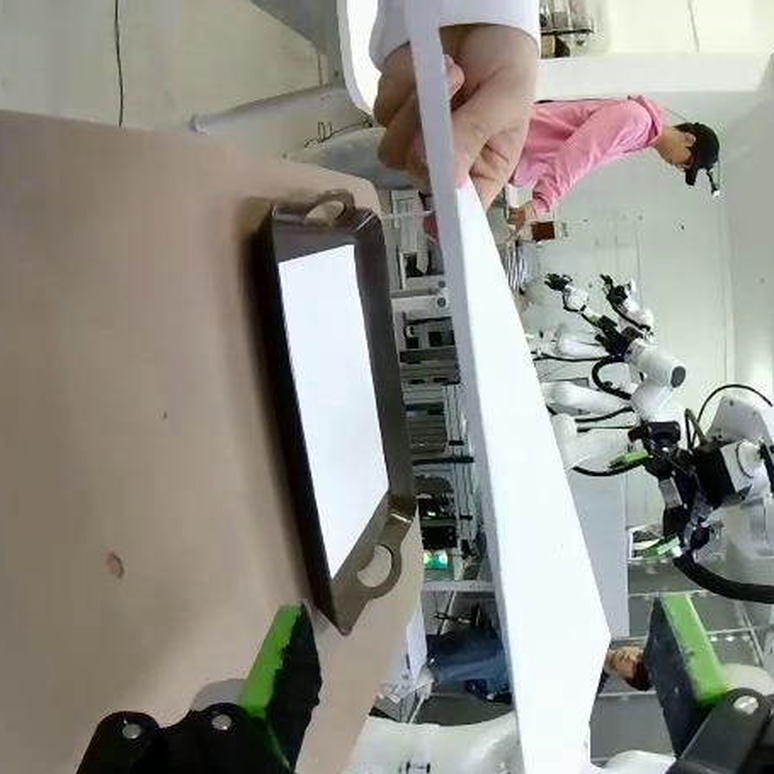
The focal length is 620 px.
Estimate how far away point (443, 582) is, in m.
2.68
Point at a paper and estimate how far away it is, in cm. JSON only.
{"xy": [324, 313], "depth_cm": 59.1}
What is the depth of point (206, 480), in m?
0.39
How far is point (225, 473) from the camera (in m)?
0.42
